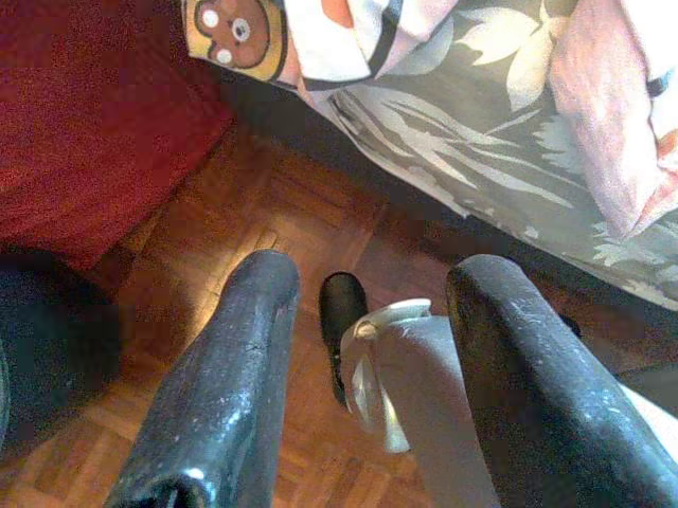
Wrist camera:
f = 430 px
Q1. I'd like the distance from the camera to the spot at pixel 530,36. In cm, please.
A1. approximately 23.3 cm

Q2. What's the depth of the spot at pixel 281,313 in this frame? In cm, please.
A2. approximately 8.0 cm

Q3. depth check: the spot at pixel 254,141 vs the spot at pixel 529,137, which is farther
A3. the spot at pixel 254,141

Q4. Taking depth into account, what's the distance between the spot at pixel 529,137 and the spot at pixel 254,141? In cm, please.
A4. approximately 46.7 cm

